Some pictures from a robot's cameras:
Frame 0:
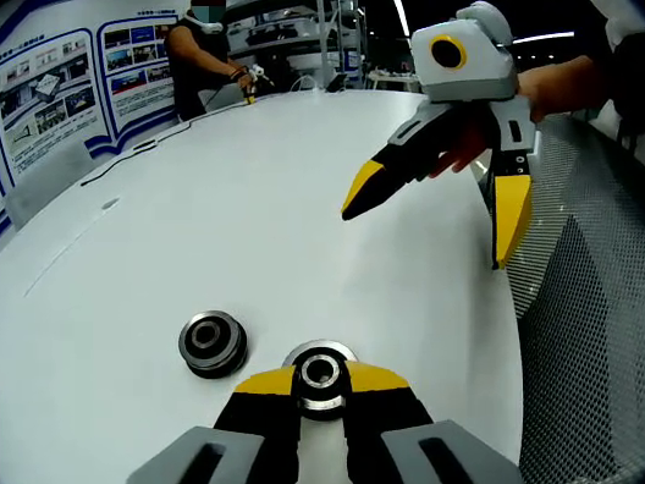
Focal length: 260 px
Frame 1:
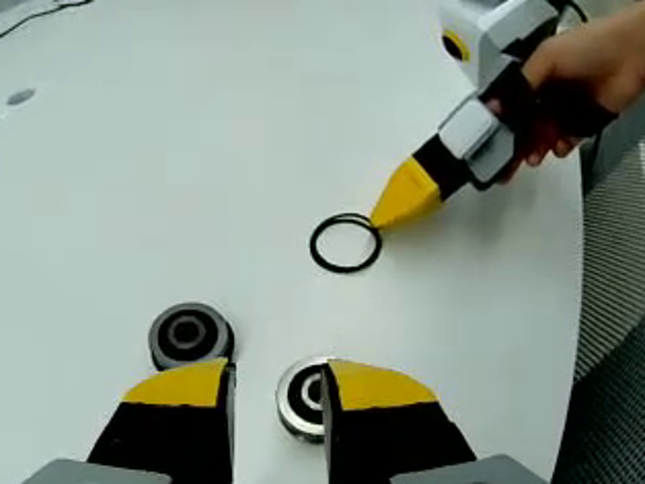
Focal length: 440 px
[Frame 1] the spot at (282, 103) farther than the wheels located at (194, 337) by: 19.1 cm
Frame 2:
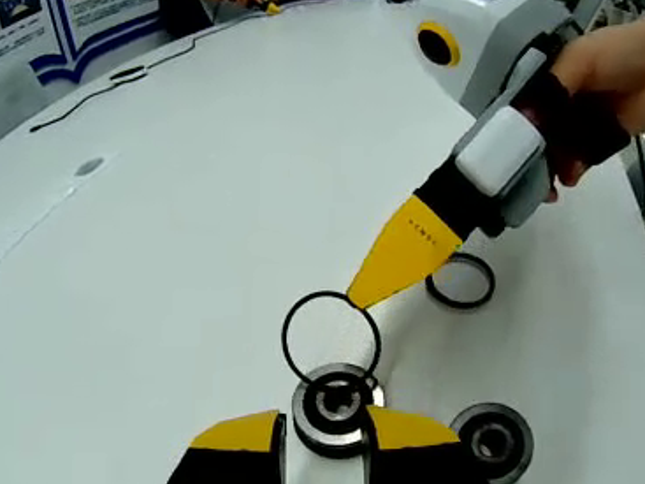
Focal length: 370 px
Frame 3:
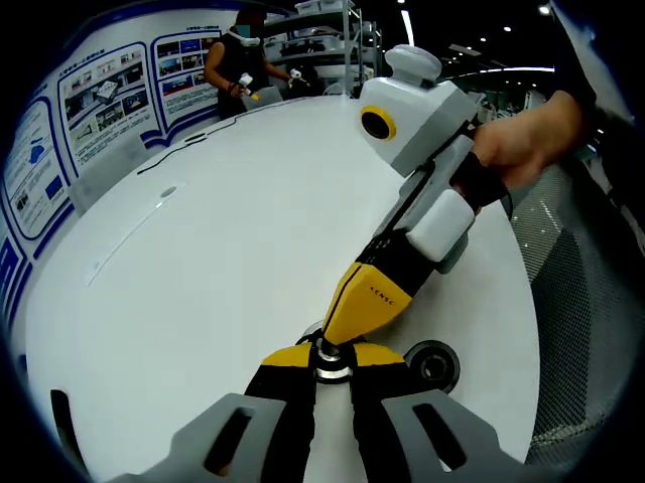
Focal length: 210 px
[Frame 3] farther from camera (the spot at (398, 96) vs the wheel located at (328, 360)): The wheel located at (328, 360)
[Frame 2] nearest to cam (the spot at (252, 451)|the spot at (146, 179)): The spot at (252, 451)
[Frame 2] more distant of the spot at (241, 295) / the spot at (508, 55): The spot at (241, 295)
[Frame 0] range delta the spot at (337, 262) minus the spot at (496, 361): 8.5 cm
